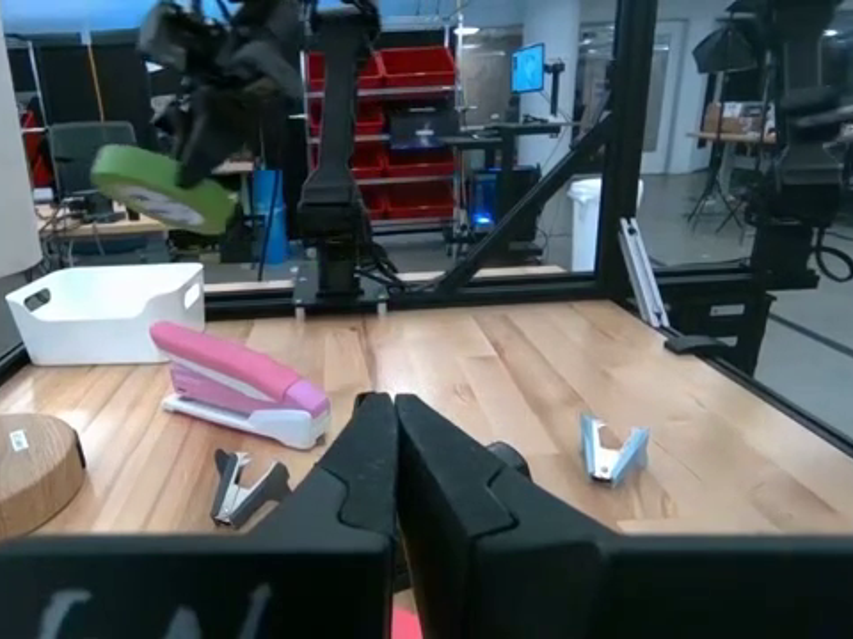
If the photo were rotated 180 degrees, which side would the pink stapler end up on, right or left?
right
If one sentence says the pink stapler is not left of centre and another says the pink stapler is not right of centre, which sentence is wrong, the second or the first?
the first
